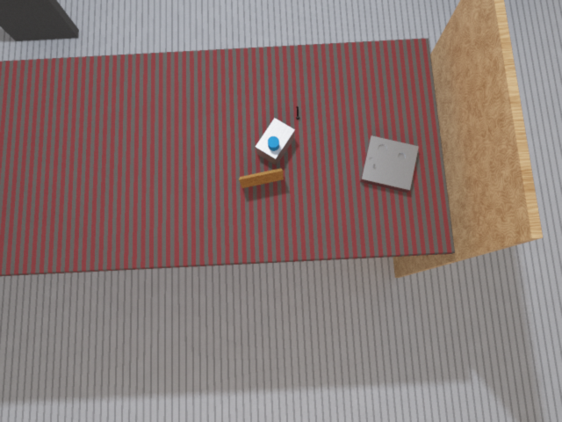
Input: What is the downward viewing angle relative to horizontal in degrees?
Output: 78°
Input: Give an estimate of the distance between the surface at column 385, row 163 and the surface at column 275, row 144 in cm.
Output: 28.3cm
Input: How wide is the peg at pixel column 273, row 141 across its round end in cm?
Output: 3.0cm
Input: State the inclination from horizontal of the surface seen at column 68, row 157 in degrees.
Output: 0°
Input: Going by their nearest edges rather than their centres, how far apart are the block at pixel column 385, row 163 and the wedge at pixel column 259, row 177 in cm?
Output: 19.7cm
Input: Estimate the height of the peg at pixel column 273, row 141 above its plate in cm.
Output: 2.7cm
